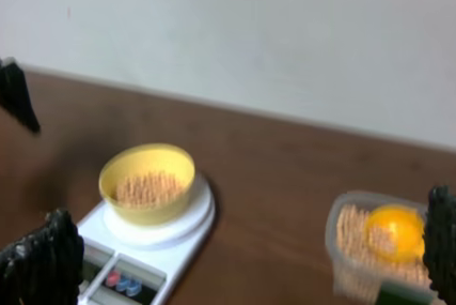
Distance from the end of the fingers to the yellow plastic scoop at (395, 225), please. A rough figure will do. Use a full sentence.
Distance from the claw tips to the yellow plastic scoop at (395, 225) is estimated at 38 centimetres.

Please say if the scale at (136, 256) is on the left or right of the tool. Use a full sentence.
To reach the scale at (136, 256), the hand has to go left.

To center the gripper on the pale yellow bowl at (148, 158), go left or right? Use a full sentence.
Measured against the claw, the pale yellow bowl at (148, 158) lies left.

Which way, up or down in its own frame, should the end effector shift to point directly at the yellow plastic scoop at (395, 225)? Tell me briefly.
Move the gripper down.

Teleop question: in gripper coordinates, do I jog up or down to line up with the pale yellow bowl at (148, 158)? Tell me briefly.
Shift down.

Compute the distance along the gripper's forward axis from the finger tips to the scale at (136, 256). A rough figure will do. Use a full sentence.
The approach depth from the fingertips to the scale at (136, 256) is about 22 centimetres.

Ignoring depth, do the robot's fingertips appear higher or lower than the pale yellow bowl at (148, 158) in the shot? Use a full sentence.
The robot's fingertips are lower in the shot.

